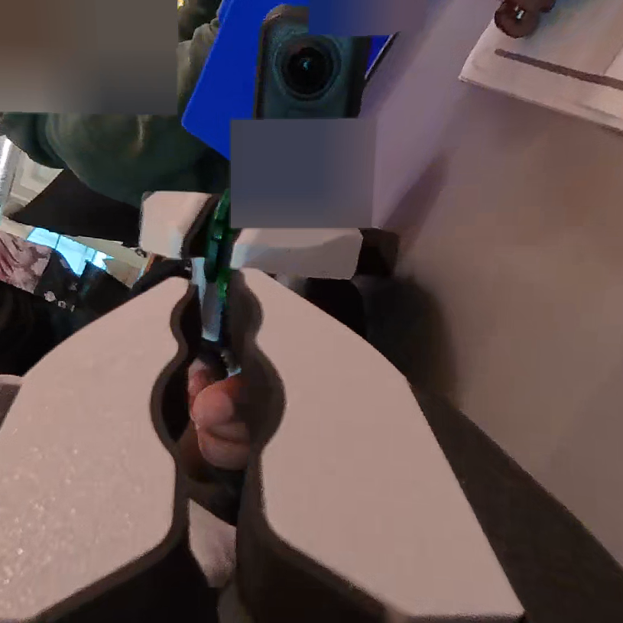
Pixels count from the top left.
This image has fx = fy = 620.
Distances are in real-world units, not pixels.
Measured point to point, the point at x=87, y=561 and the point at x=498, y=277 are 16.0 cm apart.
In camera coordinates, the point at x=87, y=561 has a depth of 6.5 cm.
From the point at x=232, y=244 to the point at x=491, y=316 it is 9.0 cm.
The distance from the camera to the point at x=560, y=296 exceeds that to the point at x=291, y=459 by 8.8 cm.
